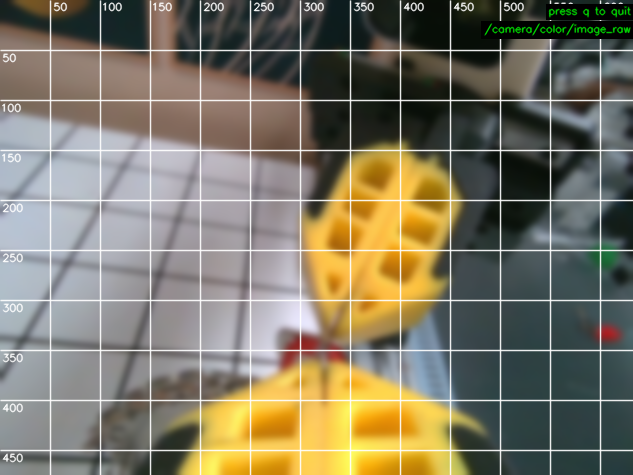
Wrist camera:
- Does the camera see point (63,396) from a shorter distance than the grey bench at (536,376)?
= Yep
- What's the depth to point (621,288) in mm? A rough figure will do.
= 658
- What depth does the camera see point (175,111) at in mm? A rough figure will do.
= 697
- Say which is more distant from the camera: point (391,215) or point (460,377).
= point (460,377)
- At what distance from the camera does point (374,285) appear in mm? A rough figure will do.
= 119
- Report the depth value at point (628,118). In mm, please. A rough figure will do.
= 1140
